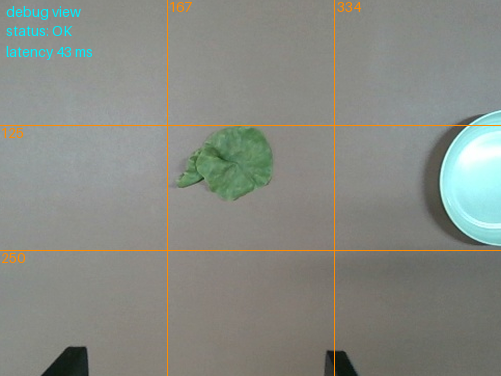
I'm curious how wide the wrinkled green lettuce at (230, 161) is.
12.0 centimeters
